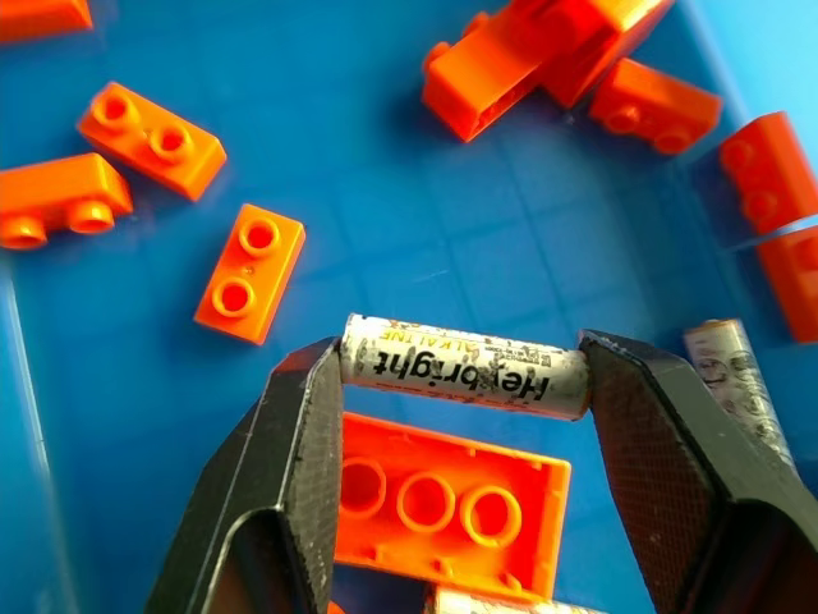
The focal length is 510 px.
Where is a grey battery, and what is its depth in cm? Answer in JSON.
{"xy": [464, 370], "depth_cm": 9.9}
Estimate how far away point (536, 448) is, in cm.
12.7
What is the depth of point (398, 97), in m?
0.142
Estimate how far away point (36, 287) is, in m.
0.120
